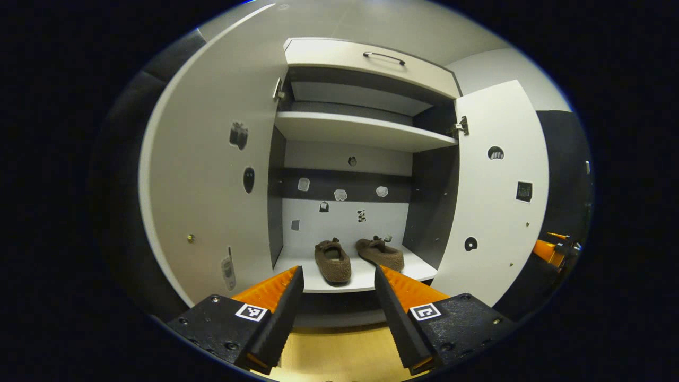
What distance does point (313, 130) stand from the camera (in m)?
0.411

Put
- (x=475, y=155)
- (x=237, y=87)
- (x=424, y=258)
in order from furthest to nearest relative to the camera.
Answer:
(x=424, y=258) → (x=475, y=155) → (x=237, y=87)

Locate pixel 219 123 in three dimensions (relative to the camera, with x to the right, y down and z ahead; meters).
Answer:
(-0.116, -0.075, 0.118)

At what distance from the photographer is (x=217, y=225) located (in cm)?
13.4

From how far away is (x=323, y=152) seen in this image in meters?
0.570

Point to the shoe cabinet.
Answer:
[365, 59]

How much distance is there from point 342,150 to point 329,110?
17.1cm

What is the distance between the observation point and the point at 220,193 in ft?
0.465

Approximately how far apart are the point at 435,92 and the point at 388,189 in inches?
16.68

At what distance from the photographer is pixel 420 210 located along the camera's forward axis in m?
0.561

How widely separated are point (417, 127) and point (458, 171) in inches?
11.42

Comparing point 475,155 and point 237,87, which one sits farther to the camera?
point 475,155

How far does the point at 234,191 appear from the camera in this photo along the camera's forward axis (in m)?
0.175

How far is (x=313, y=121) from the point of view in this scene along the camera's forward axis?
1.121 ft

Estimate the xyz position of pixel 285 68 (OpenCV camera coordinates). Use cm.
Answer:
(-12.5, -31.6, 26.7)

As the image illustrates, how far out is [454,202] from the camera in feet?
1.296

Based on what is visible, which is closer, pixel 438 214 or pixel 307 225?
pixel 438 214

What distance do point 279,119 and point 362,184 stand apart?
0.384m
